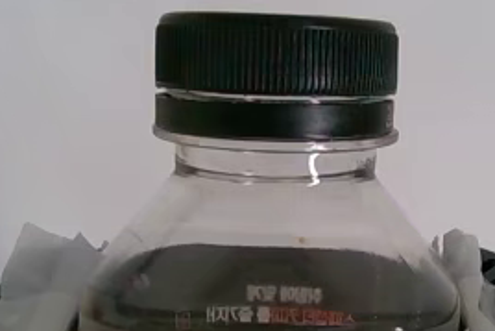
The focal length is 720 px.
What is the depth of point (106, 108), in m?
0.531
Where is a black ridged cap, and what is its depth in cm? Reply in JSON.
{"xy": [213, 52], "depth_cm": 9.7}
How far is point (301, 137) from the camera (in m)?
0.099
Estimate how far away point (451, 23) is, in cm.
47.0
